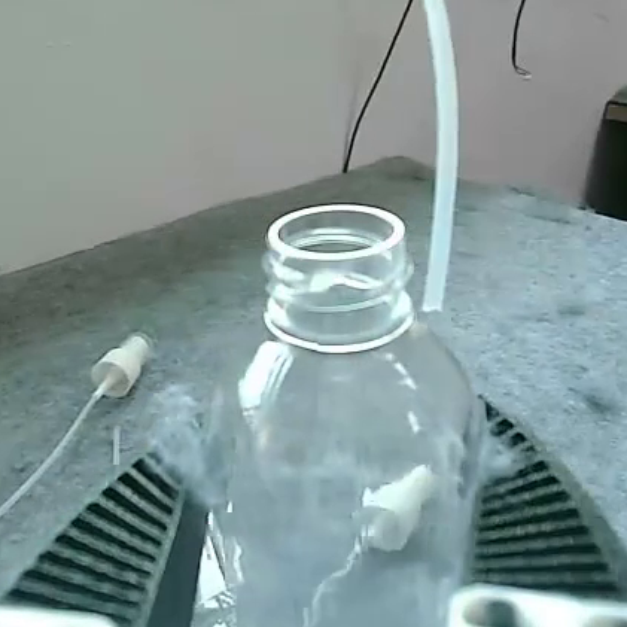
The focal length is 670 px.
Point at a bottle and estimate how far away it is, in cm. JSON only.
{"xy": [317, 389], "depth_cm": 11.0}
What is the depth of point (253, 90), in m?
0.601
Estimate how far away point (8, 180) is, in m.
0.481
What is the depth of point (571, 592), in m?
0.085
